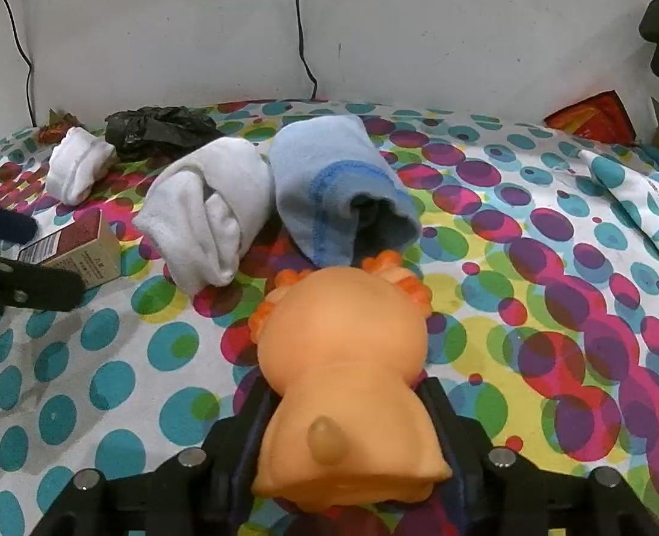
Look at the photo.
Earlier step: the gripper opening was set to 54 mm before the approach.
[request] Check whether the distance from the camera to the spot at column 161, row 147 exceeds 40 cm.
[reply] no
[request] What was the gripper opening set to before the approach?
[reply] It was set to 54 mm.
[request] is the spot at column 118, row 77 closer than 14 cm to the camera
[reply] no
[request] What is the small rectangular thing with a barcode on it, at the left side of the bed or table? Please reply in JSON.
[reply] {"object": "small cardboard box"}
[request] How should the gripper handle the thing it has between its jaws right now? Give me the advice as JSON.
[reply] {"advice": "Keep a gentle, even grip on both sides of the body so the soft-looking surface isn't squashed, and lower it slowly before letting go."}
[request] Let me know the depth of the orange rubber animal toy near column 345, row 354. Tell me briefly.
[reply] Depth: 9.2 cm.
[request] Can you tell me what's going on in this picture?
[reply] A black gripper is at an orange animal toy seen from behind, with rolled white and blue cloth items, a small box and a black plastic bag on a colourful dotted sheet beyond it.
